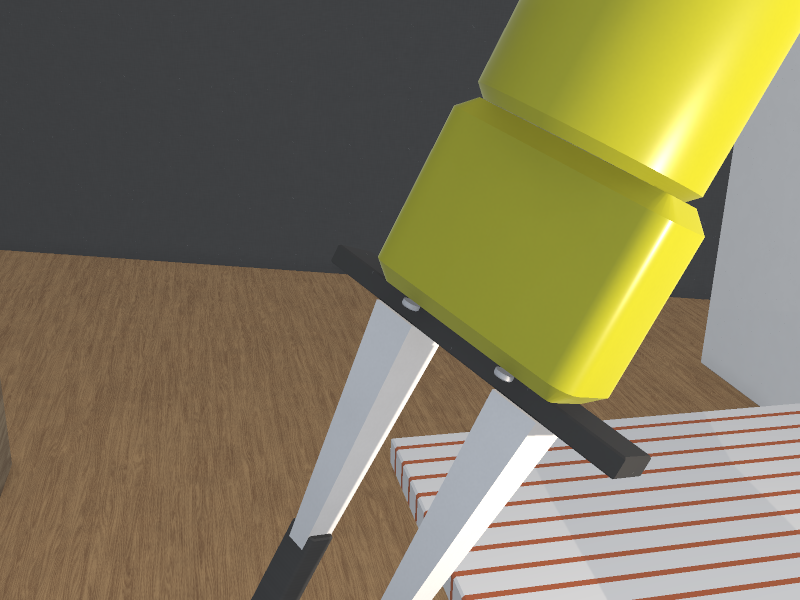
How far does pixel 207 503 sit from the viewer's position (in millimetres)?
2300

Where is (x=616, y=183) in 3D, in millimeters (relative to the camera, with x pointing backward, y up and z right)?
(-198, 26, 48)

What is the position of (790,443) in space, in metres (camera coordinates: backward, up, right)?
(-0.901, -0.146, 0.397)

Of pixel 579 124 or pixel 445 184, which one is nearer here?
pixel 579 124

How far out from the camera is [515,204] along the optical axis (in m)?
0.21

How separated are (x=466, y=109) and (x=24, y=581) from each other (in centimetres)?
207.3

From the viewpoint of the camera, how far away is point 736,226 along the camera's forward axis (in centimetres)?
299.8

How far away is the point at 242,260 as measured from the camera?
4193mm

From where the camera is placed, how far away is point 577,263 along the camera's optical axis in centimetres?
20.0

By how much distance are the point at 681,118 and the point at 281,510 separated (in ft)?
7.22

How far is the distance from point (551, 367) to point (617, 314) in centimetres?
1.9

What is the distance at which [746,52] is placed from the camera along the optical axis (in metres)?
0.19

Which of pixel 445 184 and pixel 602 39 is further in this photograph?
pixel 445 184

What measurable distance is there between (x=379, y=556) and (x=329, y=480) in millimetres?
1940

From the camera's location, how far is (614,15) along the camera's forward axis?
0.18m

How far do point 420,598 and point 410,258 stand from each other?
0.09m

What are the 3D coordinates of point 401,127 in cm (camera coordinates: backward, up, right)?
(-387.8, 75.5, 0.7)

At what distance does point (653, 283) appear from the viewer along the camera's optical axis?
7.83 inches

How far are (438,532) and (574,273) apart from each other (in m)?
0.07

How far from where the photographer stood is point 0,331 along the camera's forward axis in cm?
336.7

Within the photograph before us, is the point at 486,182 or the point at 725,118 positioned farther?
the point at 486,182
